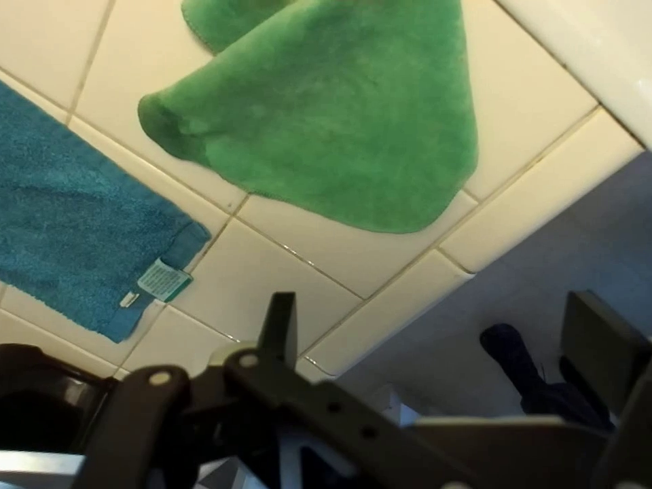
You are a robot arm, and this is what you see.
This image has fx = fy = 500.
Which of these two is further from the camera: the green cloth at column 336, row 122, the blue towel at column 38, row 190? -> The blue towel is more distant.
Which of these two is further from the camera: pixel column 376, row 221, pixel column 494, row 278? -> Pixel column 494, row 278 is more distant.
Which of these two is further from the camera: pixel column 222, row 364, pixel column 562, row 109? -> Pixel column 562, row 109 is more distant.
